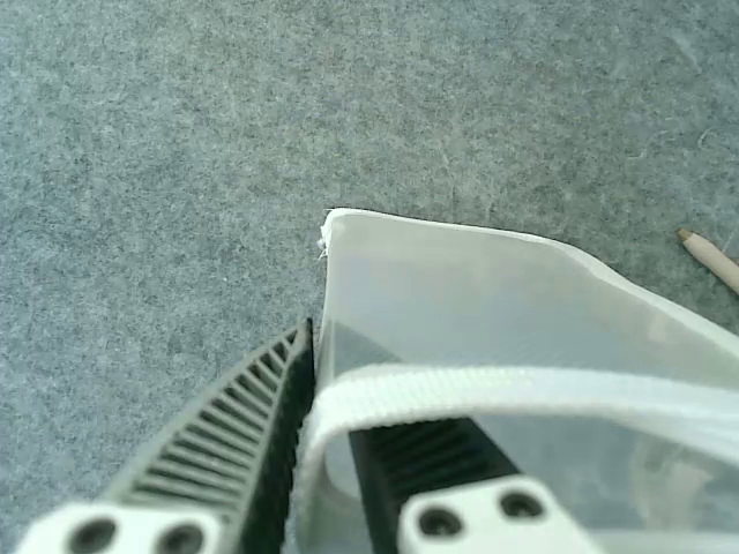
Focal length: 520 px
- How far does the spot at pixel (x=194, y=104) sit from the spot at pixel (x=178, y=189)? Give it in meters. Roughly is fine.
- 0.05 m.
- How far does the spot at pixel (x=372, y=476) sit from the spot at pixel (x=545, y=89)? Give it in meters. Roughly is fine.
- 0.25 m.
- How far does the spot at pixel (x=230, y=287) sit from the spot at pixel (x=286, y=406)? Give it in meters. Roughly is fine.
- 0.17 m.
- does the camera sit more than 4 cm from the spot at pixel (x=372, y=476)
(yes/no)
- Yes.
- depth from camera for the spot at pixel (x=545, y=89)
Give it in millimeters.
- 280 mm.
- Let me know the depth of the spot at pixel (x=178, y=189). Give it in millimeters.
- 272 mm.
